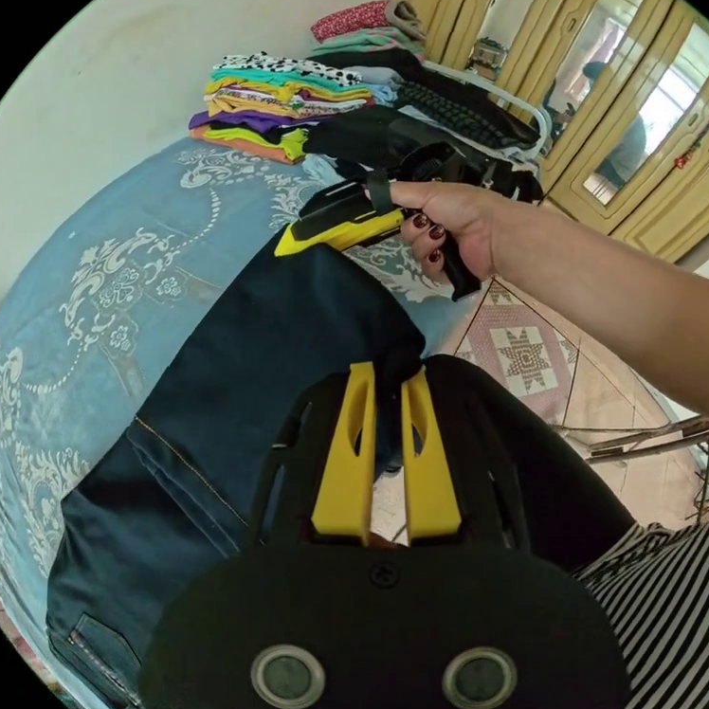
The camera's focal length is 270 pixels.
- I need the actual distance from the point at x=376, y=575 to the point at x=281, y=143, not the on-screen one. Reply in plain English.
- The direct distance between the point at x=376, y=575 and the point at x=281, y=143 works out to 97.9 centimetres.
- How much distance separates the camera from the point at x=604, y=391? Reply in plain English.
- The point at x=604, y=391 is at a depth of 137.3 centimetres.
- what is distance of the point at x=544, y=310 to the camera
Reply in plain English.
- The depth of the point at x=544, y=310 is 151.6 centimetres.
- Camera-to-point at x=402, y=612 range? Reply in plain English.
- From where the picture was taken, the point at x=402, y=612 is about 3.6 centimetres away.
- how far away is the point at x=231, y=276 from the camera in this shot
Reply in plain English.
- The picture puts the point at x=231, y=276 at a depth of 53.6 centimetres.
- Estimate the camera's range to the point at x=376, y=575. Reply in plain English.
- Along the camera's viewing axis, the point at x=376, y=575 is 4.5 centimetres out.
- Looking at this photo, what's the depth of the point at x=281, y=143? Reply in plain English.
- Along the camera's viewing axis, the point at x=281, y=143 is 67.6 centimetres out.
